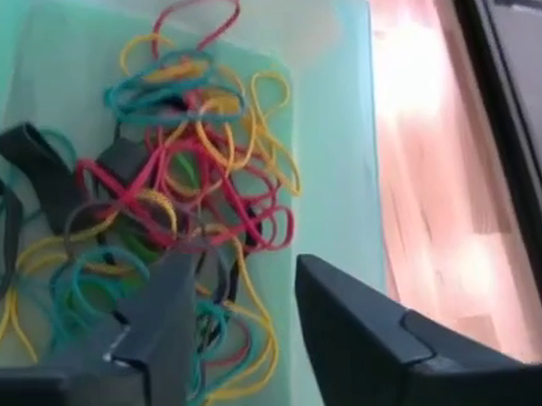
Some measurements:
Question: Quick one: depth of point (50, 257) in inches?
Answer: 7.7

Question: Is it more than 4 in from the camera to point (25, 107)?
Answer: yep

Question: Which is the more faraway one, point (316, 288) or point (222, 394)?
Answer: point (222, 394)

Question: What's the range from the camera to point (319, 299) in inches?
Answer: 3.6

